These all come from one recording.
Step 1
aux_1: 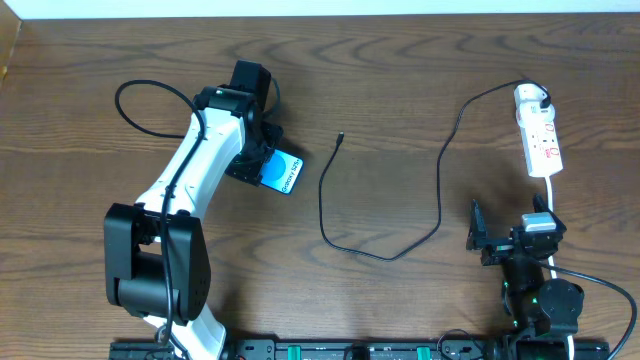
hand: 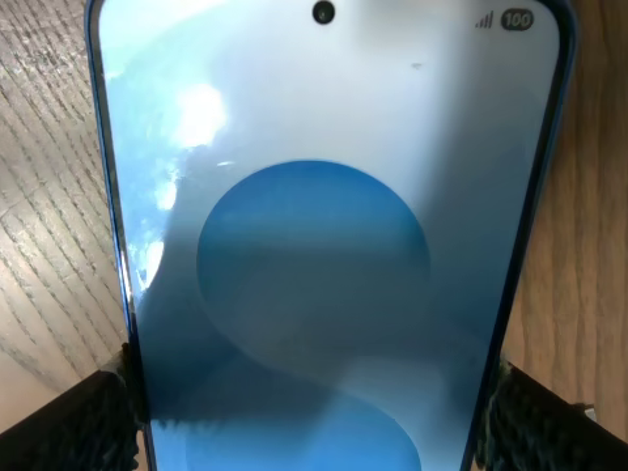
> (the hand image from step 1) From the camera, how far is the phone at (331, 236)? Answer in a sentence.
From the look of it, the phone at (331, 236) is 81mm from the camera.
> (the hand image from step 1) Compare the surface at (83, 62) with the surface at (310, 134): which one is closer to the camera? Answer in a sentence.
Measured from the camera, the closer of the surface at (83, 62) and the surface at (310, 134) is the surface at (310, 134).
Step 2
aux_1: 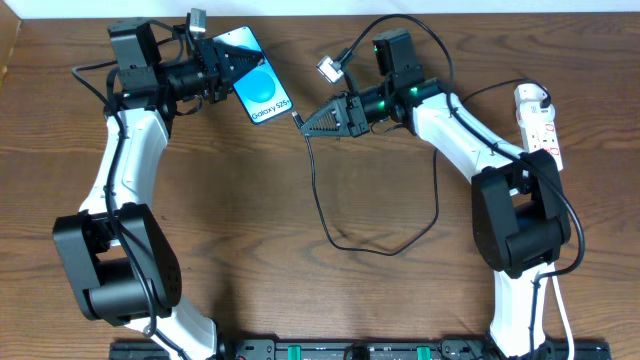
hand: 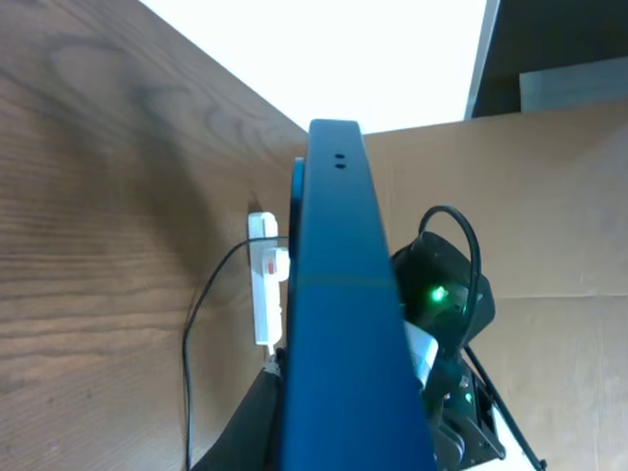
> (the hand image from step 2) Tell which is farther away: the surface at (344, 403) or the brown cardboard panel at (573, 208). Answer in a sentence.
Looking at the surface at (344, 403) and the brown cardboard panel at (573, 208), the one further back is the brown cardboard panel at (573, 208).
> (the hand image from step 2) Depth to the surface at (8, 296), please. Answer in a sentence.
The surface at (8, 296) appears at a camera distance of 286mm.
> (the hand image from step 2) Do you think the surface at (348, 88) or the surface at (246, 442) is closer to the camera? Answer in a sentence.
When the surface at (348, 88) and the surface at (246, 442) are compared by distance to the camera, the closer is the surface at (246, 442).
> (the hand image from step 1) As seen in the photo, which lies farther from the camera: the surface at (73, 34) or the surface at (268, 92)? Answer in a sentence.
Between the surface at (268, 92) and the surface at (73, 34), the one that lies farther from the camera is the surface at (73, 34).
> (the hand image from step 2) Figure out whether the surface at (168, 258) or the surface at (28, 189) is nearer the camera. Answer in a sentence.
From the camera's viewpoint, the closer of the surface at (28, 189) and the surface at (168, 258) is the surface at (28, 189).
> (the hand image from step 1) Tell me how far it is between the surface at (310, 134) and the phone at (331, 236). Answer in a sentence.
From the surface at (310, 134) to the phone at (331, 236) it is 19mm.
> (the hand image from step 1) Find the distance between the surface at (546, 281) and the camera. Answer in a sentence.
The surface at (546, 281) lies at roughly 187mm from the camera.
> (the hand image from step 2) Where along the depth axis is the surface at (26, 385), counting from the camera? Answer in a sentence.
Looking through the camera, the surface at (26, 385) is about 295mm away.
